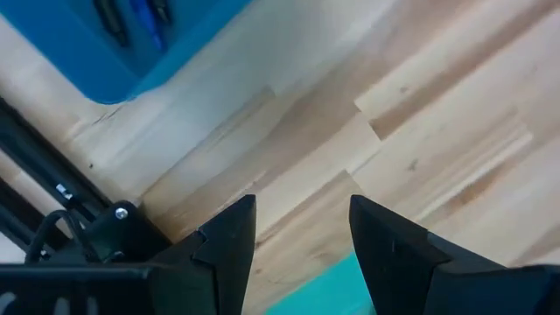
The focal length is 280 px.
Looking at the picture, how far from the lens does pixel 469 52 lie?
23.8cm

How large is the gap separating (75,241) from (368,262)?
0.231 meters

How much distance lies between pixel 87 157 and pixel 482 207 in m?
0.366

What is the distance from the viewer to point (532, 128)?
0.257 meters

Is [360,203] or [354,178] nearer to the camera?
[360,203]

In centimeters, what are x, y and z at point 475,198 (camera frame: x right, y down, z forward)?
(18.7, 3.7, 27.0)

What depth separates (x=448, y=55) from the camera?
0.237m

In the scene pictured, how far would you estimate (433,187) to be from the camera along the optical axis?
0.265 m

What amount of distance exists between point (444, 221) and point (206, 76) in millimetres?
259

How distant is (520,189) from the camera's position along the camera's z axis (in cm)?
27.1

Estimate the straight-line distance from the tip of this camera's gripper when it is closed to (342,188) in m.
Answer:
0.157

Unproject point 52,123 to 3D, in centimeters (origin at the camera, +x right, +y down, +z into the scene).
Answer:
(-19.0, -3.0, 23.2)

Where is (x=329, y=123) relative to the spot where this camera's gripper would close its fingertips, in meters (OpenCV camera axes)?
(0.031, -0.050, 0.136)

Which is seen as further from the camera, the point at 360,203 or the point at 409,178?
the point at 409,178

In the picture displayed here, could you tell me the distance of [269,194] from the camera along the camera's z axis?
0.257m

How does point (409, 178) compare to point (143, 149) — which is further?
point (409, 178)

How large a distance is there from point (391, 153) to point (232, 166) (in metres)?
0.143

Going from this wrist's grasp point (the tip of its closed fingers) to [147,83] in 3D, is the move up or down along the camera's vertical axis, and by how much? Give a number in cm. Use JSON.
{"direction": "up", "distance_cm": 6.9}

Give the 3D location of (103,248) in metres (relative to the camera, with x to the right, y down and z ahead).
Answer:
(-0.147, 0.073, 0.232)

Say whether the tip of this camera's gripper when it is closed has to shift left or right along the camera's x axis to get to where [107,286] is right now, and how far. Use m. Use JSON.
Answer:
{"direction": "left", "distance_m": 0.032}

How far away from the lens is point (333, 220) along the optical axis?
267 mm

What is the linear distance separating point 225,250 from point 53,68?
0.249 m

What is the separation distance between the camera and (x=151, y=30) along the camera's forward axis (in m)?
0.215

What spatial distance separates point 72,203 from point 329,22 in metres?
0.257

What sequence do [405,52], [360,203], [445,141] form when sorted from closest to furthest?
[360,203] → [405,52] → [445,141]

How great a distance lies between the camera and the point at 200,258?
0.197ft

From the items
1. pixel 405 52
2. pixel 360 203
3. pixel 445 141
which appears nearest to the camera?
pixel 360 203
